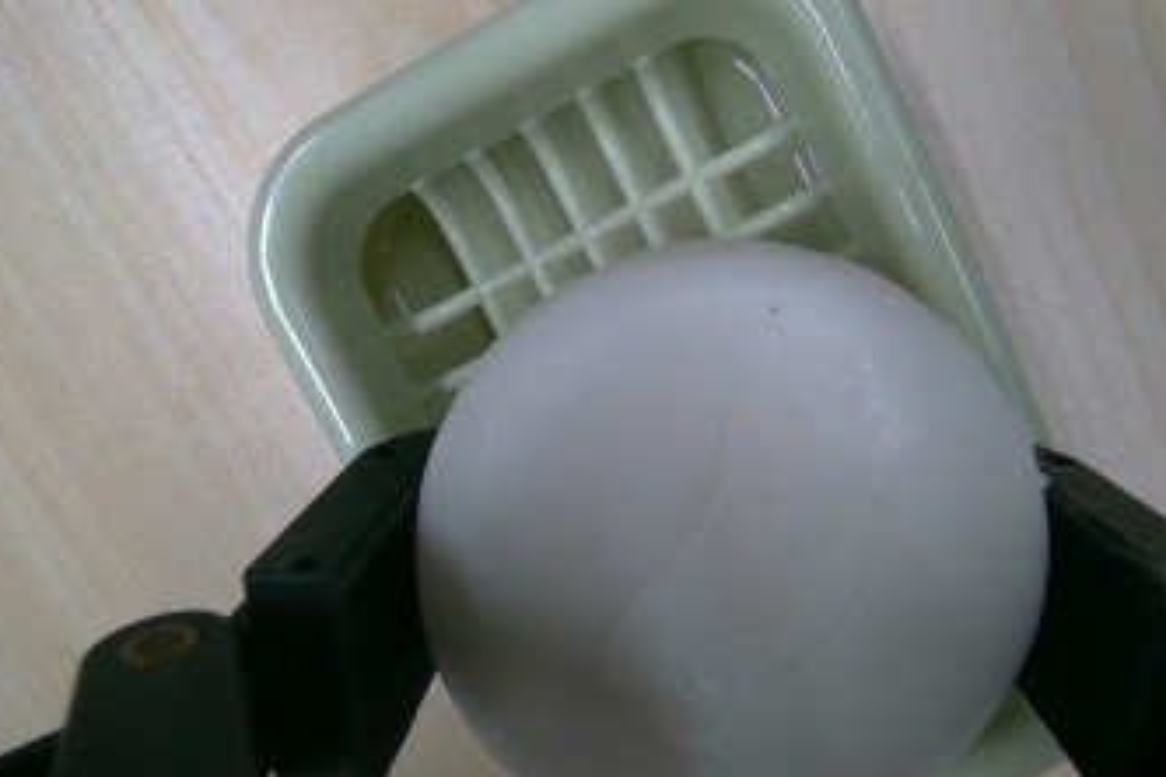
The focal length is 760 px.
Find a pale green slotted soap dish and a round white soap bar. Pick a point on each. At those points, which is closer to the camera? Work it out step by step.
Pale green slotted soap dish: at (611, 131), depth: about 10.6 cm
Round white soap bar: at (733, 516), depth: about 6.6 cm
Compare the depths: 6.6 < 10.6
Answer: round white soap bar
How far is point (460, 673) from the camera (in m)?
0.073
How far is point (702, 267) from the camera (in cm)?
6.8
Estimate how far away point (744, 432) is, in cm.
6.6
